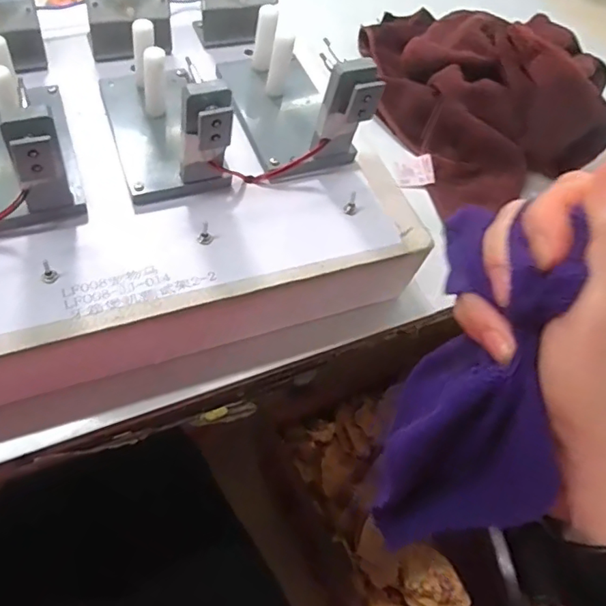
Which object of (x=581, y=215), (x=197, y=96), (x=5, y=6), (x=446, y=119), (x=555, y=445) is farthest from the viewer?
(x=446, y=119)

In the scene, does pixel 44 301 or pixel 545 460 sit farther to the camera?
pixel 44 301

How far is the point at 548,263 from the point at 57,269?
0.819 ft

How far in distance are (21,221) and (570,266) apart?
11.20 inches

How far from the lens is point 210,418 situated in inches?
14.27

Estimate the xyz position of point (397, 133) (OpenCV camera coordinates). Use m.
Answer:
(0.085, -0.162, 0.504)

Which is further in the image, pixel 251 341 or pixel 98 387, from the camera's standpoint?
pixel 251 341

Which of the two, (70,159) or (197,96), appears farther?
(70,159)

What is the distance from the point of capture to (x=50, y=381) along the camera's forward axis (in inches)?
12.36

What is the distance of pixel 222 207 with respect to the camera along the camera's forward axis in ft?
1.130

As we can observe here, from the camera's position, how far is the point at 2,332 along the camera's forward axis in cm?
26.9

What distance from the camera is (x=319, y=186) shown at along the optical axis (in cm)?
37.2

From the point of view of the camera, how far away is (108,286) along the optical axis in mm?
299

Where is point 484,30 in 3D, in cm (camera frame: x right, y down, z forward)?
(16.7, -25.9, 50.7)

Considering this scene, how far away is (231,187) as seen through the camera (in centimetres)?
35.2

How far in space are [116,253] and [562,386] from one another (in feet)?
0.777

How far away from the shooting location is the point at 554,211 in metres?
0.223

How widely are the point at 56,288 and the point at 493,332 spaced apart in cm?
22.9

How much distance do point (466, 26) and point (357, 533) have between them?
733 mm

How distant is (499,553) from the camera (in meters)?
0.278

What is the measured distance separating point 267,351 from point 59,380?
15.0 cm

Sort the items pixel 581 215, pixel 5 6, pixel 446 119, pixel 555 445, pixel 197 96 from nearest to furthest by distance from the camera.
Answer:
pixel 581 215
pixel 555 445
pixel 197 96
pixel 5 6
pixel 446 119

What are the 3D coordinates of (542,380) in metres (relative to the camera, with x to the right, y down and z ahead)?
(0.092, 0.029, 0.232)
